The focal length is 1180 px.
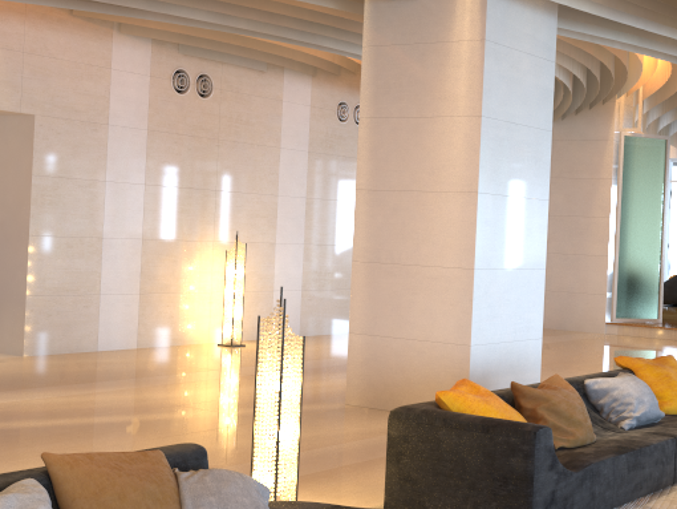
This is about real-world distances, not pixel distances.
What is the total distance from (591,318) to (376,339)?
33.6 ft

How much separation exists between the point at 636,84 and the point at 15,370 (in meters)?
11.1

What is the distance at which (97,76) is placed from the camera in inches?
536

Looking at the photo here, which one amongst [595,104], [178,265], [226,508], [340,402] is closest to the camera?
[226,508]

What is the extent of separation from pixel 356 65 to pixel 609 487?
38.4 feet

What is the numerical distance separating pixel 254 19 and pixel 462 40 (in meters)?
2.97

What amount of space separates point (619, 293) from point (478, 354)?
10.4m

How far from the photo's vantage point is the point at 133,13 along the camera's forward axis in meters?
11.7

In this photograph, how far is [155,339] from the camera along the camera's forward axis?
14.5 metres

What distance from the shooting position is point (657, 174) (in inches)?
773

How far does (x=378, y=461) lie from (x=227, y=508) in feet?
11.2

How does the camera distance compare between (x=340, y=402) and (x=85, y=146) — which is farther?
(x=85, y=146)

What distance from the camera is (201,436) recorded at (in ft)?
28.0

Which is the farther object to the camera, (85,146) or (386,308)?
(85,146)

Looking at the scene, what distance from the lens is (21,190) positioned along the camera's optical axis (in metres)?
13.1

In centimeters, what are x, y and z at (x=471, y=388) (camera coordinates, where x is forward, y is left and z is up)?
(668, -76, -76)

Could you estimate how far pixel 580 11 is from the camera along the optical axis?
426 inches

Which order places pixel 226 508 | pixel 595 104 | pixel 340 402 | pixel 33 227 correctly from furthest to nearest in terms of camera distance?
1. pixel 595 104
2. pixel 33 227
3. pixel 340 402
4. pixel 226 508

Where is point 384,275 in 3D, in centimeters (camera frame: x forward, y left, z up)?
(1010, -40, -18)

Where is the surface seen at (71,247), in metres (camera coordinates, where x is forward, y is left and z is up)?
(13.44, 2.96, 0.08)

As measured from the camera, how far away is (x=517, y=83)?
392 inches

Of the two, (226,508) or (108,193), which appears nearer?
(226,508)

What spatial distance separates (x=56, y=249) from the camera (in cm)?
1329
